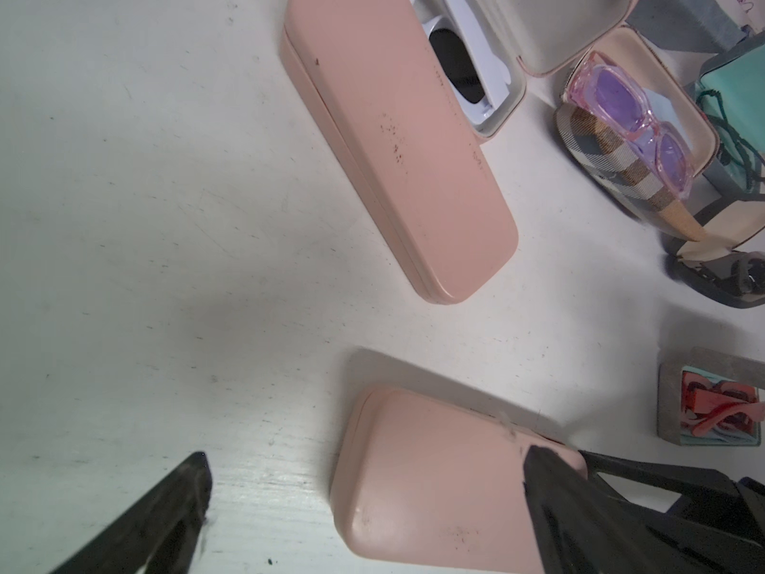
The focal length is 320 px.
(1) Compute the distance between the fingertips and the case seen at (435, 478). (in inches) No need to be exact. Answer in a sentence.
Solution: It's 3 in.
